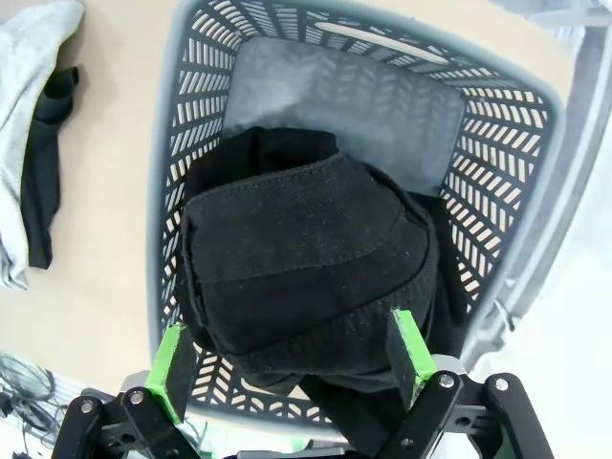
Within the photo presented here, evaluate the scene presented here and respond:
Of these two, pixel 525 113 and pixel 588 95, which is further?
pixel 588 95

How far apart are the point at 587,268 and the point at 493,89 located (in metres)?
1.361

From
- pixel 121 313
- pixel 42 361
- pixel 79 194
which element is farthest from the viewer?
pixel 42 361

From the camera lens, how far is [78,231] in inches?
12.82

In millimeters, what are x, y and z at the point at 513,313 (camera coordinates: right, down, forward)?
(997, 365, 1445)

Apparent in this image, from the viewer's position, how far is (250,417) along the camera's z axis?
26.5 cm

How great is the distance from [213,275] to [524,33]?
335mm

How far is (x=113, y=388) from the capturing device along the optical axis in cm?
44.0

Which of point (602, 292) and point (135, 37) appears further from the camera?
point (602, 292)

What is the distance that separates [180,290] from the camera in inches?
9.36

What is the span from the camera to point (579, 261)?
1.133 m

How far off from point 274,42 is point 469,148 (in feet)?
0.599

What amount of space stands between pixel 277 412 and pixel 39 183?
32.5cm

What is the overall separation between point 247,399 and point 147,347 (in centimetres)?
18.8

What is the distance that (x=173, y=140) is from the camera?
7.00 inches

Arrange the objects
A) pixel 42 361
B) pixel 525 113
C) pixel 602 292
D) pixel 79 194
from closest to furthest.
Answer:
pixel 525 113 < pixel 79 194 < pixel 42 361 < pixel 602 292

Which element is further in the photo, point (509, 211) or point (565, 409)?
point (565, 409)

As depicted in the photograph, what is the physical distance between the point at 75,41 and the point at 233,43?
0.172 meters

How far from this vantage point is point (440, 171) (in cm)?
29.7

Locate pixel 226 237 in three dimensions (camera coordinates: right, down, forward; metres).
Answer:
(-0.036, 0.000, 0.154)

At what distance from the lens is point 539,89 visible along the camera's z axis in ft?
0.506

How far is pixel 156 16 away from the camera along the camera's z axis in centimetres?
23.9

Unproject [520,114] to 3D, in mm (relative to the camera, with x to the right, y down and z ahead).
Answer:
(145, -83, 194)
